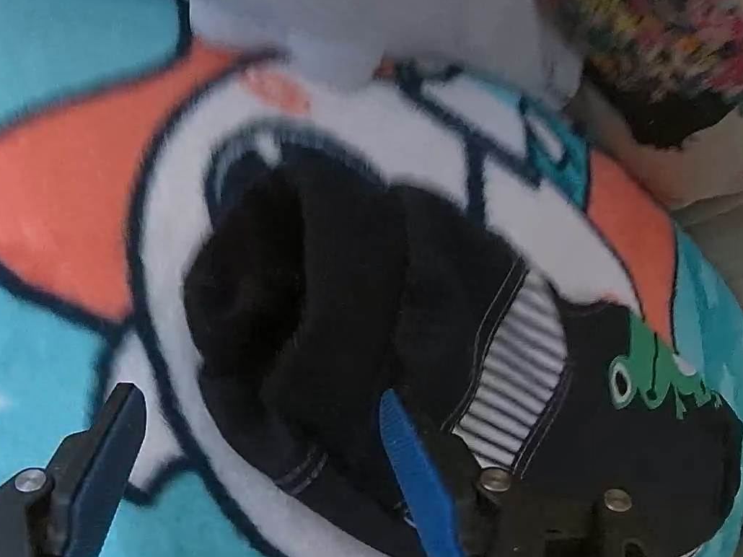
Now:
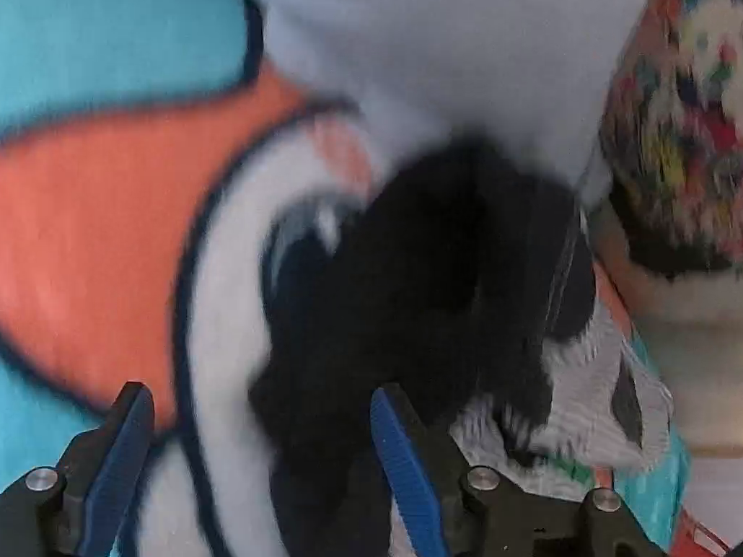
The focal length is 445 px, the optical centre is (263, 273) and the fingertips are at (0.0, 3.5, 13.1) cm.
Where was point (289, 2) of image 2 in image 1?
out of view
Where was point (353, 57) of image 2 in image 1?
[268, 13]
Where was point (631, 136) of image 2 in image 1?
[572, 4]
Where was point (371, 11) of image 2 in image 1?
out of view
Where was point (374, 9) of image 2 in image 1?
out of view
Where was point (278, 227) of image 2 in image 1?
[218, 153]
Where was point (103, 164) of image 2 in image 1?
[70, 134]
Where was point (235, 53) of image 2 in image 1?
[170, 37]
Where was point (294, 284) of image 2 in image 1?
[237, 192]
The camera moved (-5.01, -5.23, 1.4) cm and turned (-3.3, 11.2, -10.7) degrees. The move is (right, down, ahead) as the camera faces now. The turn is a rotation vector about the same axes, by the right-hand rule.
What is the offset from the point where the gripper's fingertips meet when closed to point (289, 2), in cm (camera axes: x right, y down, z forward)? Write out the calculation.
In image 1: out of view, so can't triangulate
Depth ≈ 16.4 cm
Right of the camera ≈ 1.1 cm
Down from the camera ≈ -11.6 cm
Offset = (right, down, depth) - fingertips = (1.1, -11.6, 16.4) - (0.0, 3.5, 13.1) = (1.1, -15.1, 3.3) cm
Between the fingers? no
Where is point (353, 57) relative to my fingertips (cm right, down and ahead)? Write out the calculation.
In image 1: (268, 13)
Lens distortion: large, but it mostly cancels out here
With the camera's turn undone = (268, 13) rotated by (3.3, -11.2, 10.7) degrees = (232, -27)
Parallax in x = 232 - 353 = -121 px
Pixels from centre = 232 - 263 = -31 px
Depth = (focal length × move right - pixels from centre × move ahead) / parallax = (445 × (-5.01) - (-31) × 1.4) / (-121) = (-2229.45 - (-43.4)) / (-121) = -2186.05 / (-121) = 18.1 cm
Right of the camera ≈ 4.1 cm
Down from the camera ≈ -9.8 cm
Offset = (right, down, depth) - fingertips = (4.1, -9.8, 18.1) - (0.0, 3.5, 13.1) = (4.1, -13.3, 5.0) cm
Between the fingers? no
